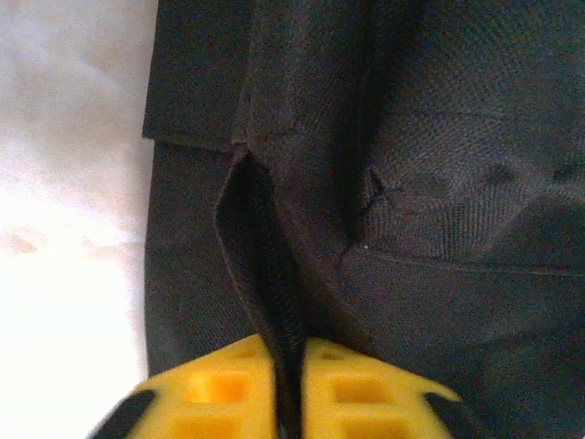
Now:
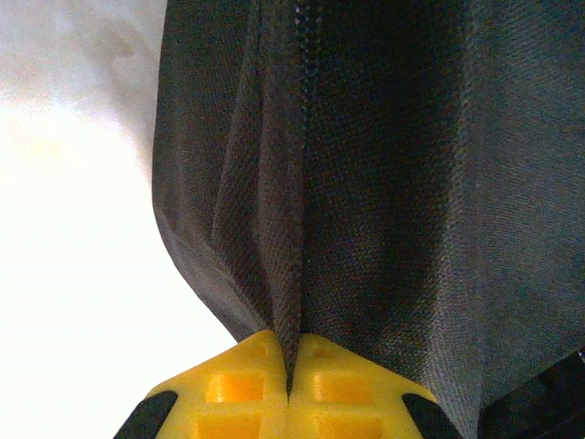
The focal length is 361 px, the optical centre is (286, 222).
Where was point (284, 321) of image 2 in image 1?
moved
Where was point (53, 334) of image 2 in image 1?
out of view
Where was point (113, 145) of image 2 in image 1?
[18, 339]
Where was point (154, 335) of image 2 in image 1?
out of view
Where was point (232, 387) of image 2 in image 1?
on the gripper
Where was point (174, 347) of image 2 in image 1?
out of view
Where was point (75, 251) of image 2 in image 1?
out of view
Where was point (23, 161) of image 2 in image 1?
out of view
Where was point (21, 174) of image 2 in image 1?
out of view
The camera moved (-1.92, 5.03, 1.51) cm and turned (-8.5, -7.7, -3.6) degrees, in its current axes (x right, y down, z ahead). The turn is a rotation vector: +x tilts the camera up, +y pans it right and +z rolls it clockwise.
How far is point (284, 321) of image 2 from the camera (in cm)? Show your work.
In image 1: it moved, so can't triangulate
Depth by eye ~ 8.2 cm
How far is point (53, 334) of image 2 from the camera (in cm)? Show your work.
In image 1: out of view, so can't triangulate
Depth by eye ~ 16.3 cm
